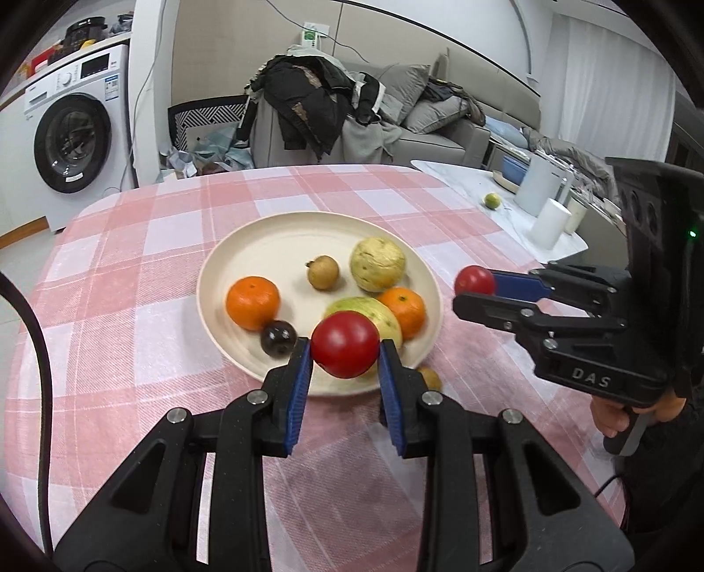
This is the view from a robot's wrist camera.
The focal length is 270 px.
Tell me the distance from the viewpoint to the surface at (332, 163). Depth: 109.5 centimetres.
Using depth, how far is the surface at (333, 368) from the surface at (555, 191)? Approximately 100.4 centimetres.
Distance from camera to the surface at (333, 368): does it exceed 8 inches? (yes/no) No
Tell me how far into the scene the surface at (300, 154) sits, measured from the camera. Roughly 99.6 centimetres.
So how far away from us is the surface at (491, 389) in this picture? Approximately 18.2 centimetres.
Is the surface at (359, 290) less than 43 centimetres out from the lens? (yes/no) Yes
